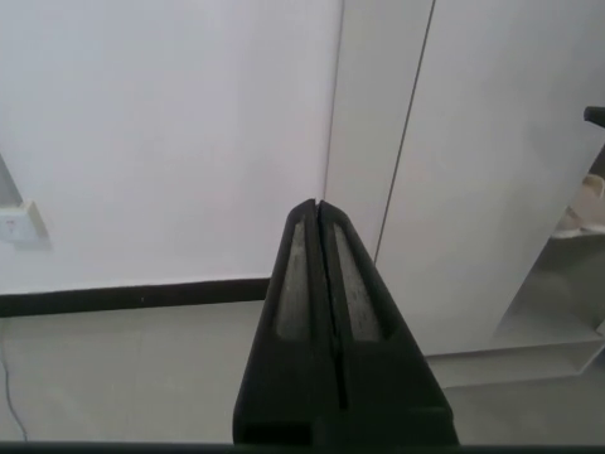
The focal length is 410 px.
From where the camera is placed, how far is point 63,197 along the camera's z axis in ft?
2.393

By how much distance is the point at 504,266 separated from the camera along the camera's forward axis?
630mm

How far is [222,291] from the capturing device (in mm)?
930

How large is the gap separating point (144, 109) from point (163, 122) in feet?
0.120

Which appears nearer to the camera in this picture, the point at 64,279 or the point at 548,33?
the point at 548,33

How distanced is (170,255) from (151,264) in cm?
4.8

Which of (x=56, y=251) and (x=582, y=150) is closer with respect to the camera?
(x=582, y=150)

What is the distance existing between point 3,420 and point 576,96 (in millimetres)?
1047

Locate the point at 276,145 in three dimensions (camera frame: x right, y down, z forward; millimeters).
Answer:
(-49, -147, 743)

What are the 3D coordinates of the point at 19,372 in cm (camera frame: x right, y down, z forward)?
(-58.2, 29.9, 80.0)

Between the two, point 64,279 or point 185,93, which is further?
point 64,279

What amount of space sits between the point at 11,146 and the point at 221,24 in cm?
40.5

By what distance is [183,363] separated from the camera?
2.786 ft

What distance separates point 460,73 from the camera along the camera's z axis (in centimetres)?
40.9

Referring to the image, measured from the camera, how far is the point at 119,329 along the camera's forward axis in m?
0.881

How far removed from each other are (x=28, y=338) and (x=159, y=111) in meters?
0.587

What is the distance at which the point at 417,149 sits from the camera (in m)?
0.456

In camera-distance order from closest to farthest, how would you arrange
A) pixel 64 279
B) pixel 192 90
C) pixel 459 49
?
1. pixel 459 49
2. pixel 192 90
3. pixel 64 279

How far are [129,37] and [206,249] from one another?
1.397 ft

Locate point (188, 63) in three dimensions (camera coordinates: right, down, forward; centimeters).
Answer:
(-18.1, -25.6, 63.6)

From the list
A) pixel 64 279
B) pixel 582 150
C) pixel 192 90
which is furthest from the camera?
pixel 64 279

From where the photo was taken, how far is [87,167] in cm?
70.3

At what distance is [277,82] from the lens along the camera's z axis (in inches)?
26.62
